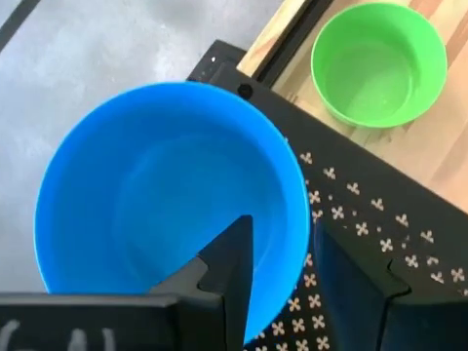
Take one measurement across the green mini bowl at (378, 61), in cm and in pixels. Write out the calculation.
Real size ≈ 12.0 cm
Edges: (311, 65), (447, 65)
Size in the image = 447 - 311 = 136 px
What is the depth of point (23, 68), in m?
1.180
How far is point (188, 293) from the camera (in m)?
0.057
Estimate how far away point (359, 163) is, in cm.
18.4
